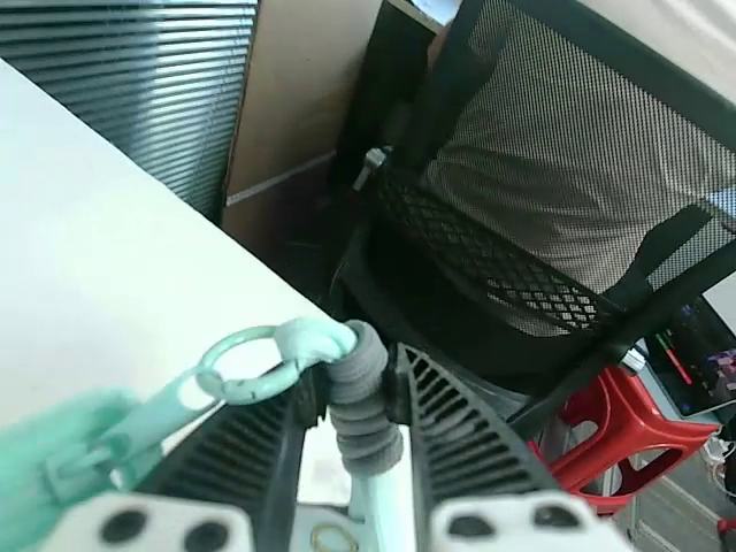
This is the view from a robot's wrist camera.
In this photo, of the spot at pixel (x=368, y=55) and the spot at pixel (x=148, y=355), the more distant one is the spot at pixel (x=368, y=55).
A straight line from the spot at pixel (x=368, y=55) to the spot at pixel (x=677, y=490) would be 173.5 cm long.
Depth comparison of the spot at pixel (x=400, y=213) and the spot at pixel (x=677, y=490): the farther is the spot at pixel (x=677, y=490).
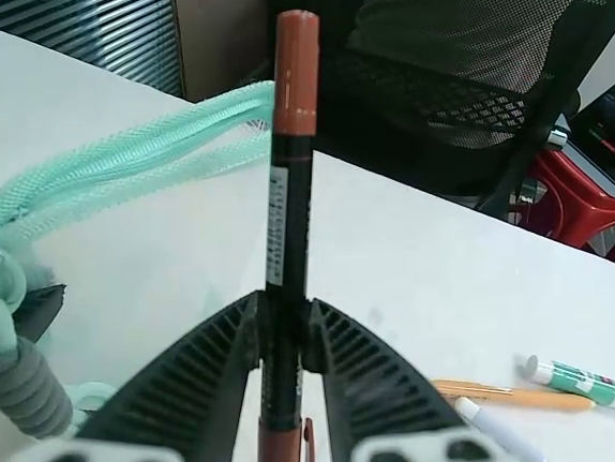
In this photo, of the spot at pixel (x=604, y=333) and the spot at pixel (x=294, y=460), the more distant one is the spot at pixel (x=604, y=333).
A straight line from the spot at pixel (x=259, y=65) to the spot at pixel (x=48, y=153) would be 121.9 cm long.
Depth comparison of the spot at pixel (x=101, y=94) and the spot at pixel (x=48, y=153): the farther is the spot at pixel (x=101, y=94).
